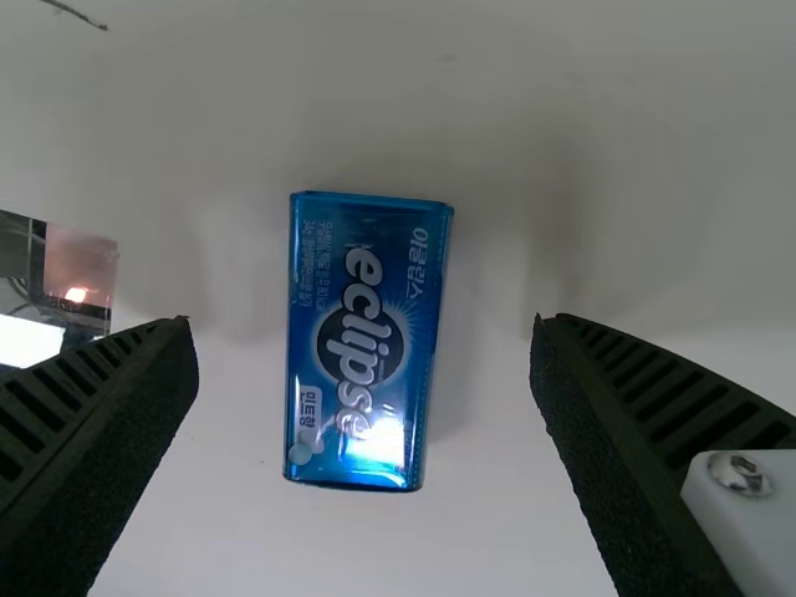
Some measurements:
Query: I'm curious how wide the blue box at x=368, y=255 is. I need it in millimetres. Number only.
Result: 36
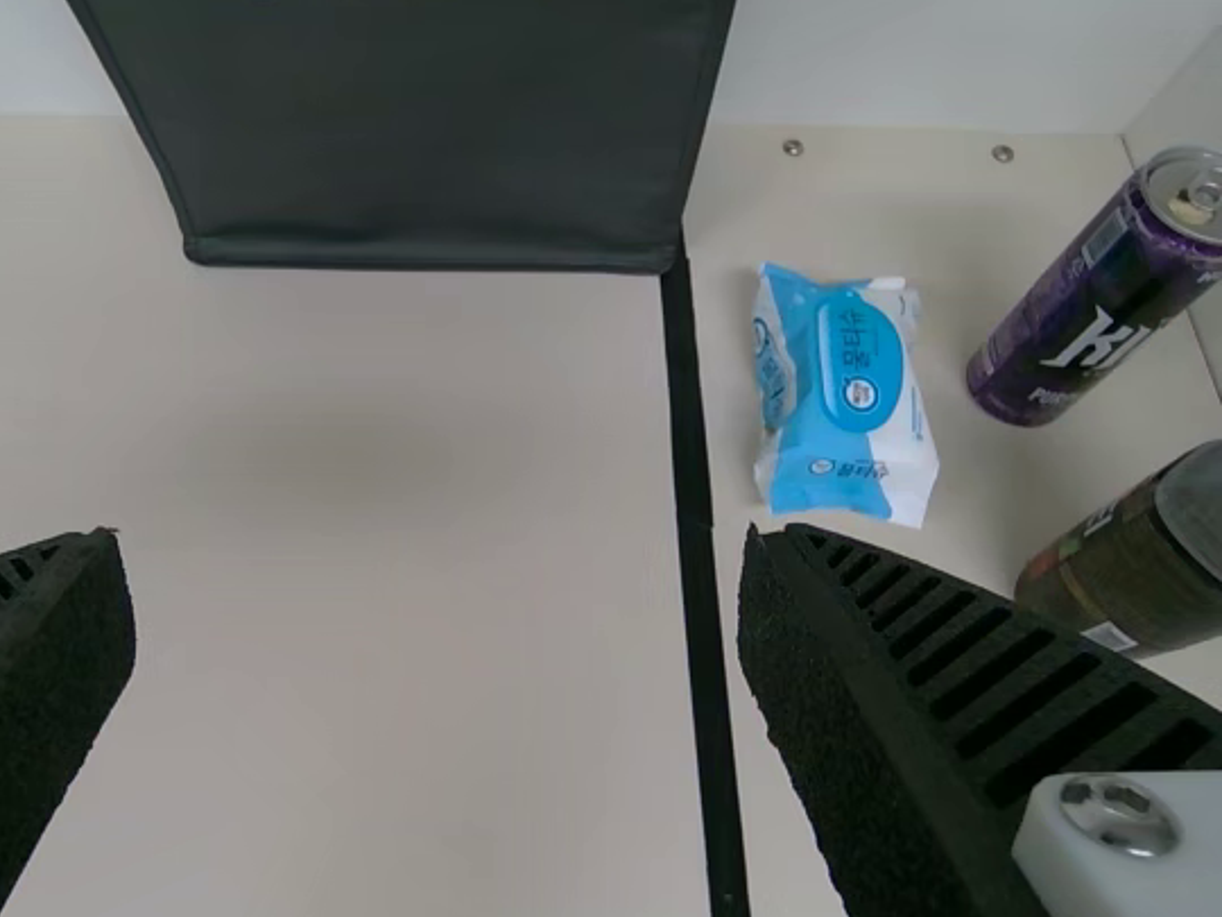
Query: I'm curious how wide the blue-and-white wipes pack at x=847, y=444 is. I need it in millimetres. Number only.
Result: 80
